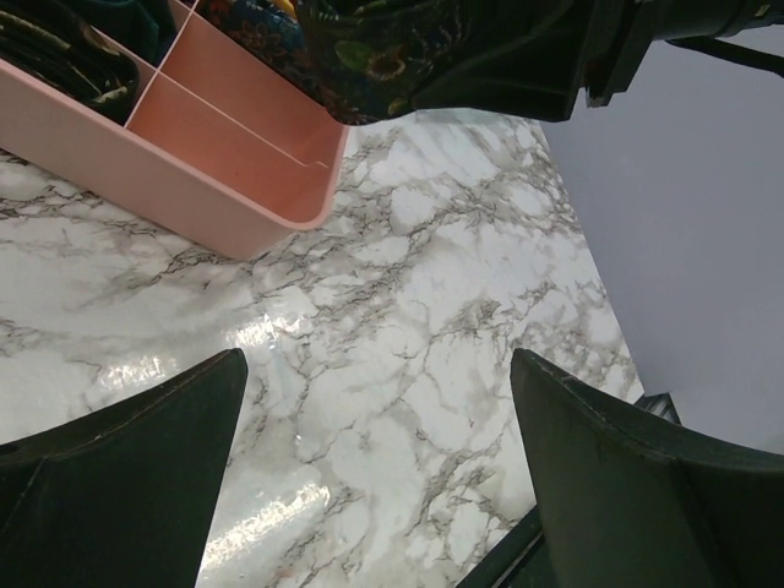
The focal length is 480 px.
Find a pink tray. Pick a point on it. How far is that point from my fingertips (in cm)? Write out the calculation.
Where the fingertips would meet: at (374, 360), depth ≈ 14.9 cm
Pink tray: at (224, 156), depth ≈ 32.9 cm
Ahead = object depth - fingertip depth = 32.9 - 14.9 = 18.0 cm
Right of the fingertips ≈ -11.1 cm
Down from the fingertips ≈ -11.8 cm
Distance = √(ahead² + right² + down²) = √(18.0² + (-11.1)² + (-11.8)²) = 24.2 cm
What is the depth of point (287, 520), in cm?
31.7
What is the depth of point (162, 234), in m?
0.317
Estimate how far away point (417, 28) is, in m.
0.198
